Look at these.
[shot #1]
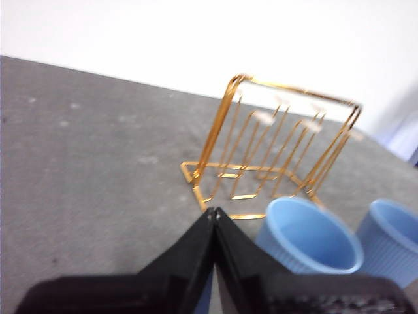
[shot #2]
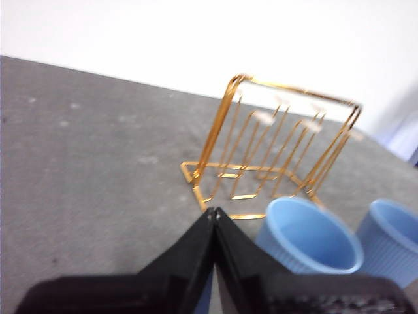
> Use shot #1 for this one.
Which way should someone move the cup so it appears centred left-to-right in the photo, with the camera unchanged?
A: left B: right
A
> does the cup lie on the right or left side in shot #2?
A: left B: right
B
